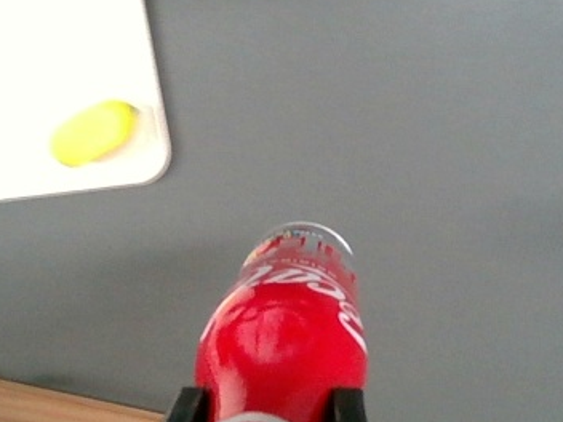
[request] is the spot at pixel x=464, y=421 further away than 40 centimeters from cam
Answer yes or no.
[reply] yes
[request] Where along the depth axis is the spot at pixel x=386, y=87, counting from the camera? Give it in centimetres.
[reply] around 56.1 centimeters
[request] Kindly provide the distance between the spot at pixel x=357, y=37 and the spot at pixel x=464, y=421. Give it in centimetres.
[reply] around 40.8 centimeters
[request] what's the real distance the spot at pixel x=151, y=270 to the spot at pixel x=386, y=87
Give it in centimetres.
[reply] around 28.9 centimeters
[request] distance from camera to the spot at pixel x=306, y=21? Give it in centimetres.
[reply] around 54.9 centimeters
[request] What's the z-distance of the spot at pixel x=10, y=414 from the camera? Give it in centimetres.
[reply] around 60.6 centimeters
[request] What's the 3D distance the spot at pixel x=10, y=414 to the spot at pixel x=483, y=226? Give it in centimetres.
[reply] around 49.6 centimeters
